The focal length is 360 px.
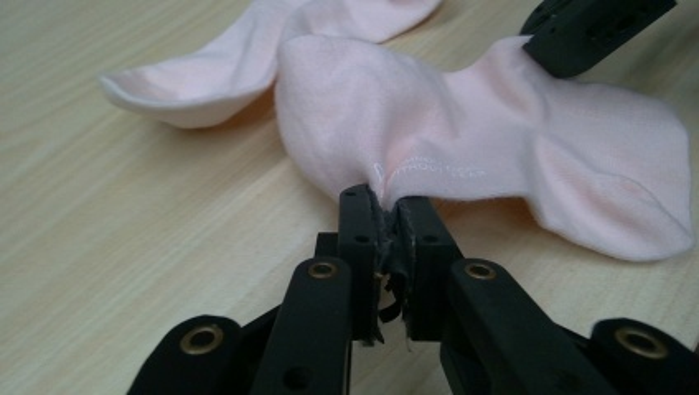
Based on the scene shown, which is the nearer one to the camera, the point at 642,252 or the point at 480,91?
the point at 642,252

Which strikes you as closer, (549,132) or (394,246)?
(394,246)

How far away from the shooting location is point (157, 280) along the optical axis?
0.414ft

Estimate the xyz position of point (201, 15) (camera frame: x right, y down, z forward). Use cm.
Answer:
(-8.5, -10.5, 20.4)

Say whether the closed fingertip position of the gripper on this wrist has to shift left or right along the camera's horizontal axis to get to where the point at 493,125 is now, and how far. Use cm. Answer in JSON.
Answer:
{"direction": "right", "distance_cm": 4.1}

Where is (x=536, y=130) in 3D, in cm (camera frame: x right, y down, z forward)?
(6.4, -2.3, 12.1)

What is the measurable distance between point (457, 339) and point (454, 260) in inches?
0.62

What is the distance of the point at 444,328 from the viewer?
0.077 metres

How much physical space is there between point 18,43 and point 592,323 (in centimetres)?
31.1

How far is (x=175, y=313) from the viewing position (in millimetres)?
120

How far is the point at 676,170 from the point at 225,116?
16.6cm

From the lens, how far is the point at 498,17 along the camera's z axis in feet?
0.590

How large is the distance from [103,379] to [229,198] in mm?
71

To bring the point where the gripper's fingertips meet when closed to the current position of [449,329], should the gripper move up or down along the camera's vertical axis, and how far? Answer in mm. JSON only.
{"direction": "down", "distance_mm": 21}

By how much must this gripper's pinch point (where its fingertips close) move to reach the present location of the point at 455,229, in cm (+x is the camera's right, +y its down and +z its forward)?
(2.7, 0.4, 1.1)

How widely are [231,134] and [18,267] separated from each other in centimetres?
9.4

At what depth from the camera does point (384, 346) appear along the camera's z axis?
0.108m

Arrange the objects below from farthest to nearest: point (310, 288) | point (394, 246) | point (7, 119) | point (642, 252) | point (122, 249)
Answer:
point (7, 119) > point (122, 249) > point (642, 252) > point (394, 246) > point (310, 288)

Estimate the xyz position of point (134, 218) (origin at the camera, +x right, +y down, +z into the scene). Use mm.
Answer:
(-85, 8, 140)

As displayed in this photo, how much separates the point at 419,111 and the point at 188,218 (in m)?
0.094

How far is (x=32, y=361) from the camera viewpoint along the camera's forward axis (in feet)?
0.382

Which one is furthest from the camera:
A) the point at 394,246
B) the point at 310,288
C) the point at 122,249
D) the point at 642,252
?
the point at 122,249

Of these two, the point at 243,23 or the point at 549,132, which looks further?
the point at 243,23

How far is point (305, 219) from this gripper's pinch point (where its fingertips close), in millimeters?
32

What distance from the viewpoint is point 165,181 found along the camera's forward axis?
147mm

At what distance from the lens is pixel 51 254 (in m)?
0.135

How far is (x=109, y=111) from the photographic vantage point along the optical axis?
171 millimetres
